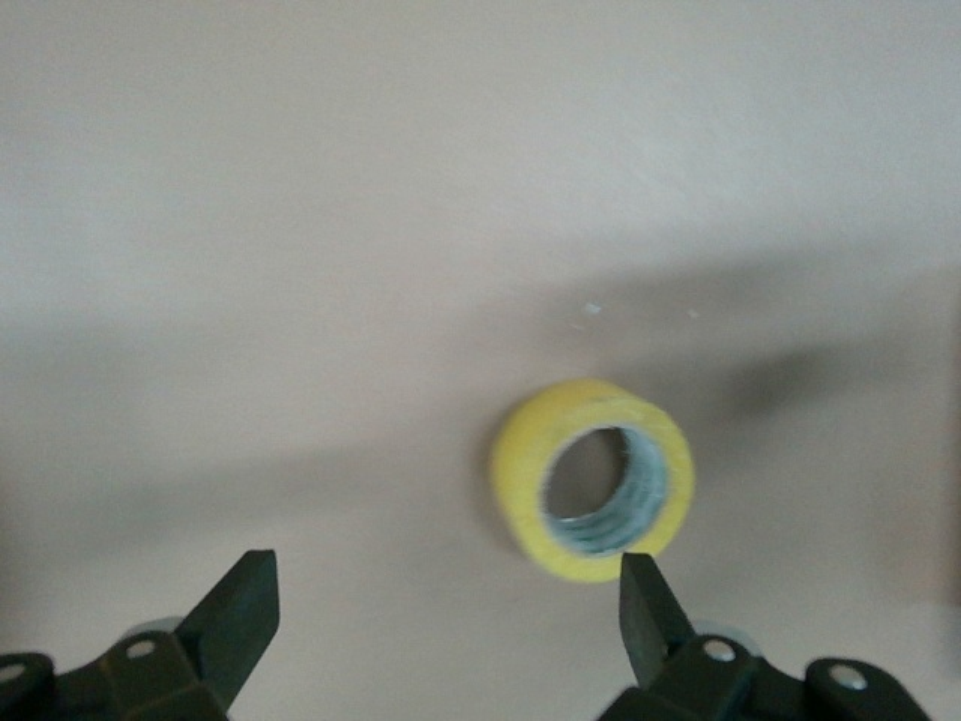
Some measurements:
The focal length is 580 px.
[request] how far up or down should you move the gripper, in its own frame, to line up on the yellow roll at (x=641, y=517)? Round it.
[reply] down: 4cm
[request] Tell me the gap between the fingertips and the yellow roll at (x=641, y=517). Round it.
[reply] 21cm
